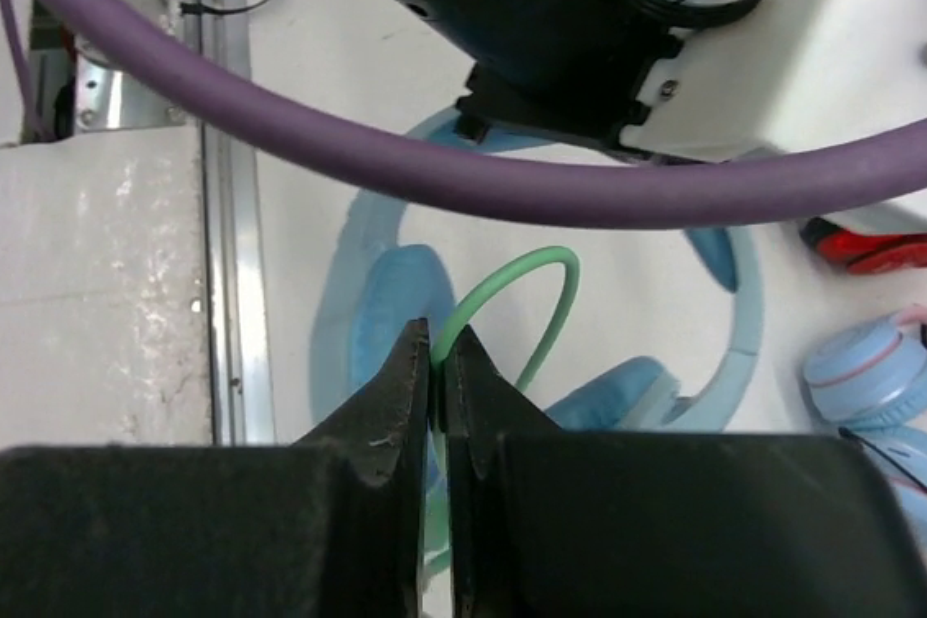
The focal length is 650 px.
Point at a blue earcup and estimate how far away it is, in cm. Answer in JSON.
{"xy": [873, 379], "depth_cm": 41.5}
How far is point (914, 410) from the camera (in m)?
0.41
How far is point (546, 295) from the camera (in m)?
0.48
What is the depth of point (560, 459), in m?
0.03
